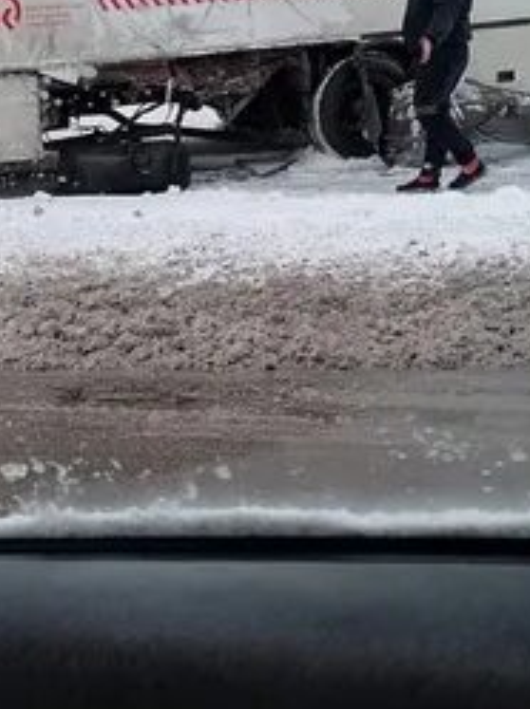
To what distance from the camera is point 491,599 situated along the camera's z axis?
169 cm

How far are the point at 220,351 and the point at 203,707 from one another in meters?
2.67

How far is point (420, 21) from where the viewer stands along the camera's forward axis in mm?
7368

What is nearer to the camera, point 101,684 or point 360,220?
point 101,684

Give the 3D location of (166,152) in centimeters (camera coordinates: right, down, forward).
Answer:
(-51, -106, 733)

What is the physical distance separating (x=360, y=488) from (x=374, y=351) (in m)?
1.74

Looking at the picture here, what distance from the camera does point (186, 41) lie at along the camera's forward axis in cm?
824

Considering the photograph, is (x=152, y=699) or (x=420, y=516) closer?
(x=152, y=699)

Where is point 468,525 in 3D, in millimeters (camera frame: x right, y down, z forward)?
(258, 216, 1873)

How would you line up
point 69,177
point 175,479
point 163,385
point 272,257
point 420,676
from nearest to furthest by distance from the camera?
1. point 420,676
2. point 175,479
3. point 163,385
4. point 272,257
5. point 69,177

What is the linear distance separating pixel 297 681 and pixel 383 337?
260 centimetres

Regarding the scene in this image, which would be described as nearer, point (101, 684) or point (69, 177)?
point (101, 684)

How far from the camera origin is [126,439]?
304cm

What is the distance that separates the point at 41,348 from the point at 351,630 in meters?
2.71

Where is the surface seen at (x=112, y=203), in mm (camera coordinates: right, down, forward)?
(-688, -682, 6317)

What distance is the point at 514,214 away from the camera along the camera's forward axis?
5.15m

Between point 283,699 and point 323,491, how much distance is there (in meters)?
0.70

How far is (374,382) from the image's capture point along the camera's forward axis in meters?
3.67

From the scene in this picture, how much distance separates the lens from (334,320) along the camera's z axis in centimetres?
444

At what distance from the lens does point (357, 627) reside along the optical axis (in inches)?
65.6

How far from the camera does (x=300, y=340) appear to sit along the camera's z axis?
4294 mm

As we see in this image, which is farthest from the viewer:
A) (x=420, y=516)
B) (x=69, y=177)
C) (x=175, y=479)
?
(x=69, y=177)

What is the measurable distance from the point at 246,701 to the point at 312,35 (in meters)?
7.08
